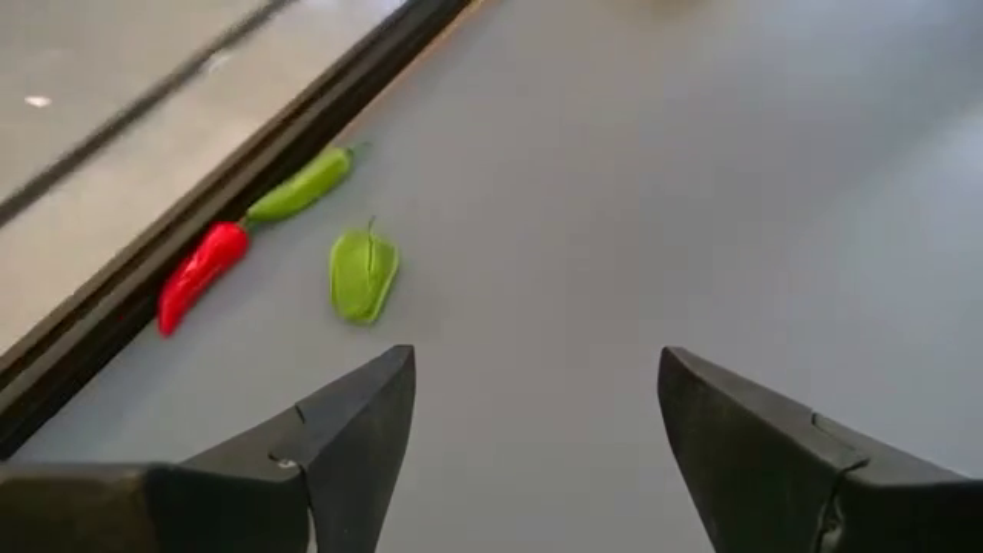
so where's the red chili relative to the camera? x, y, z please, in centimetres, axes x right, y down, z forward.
[-11.9, -1.5, 21.5]
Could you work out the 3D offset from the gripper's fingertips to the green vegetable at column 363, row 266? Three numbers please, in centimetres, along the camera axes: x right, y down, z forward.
[-6.5, -2.5, 9.8]
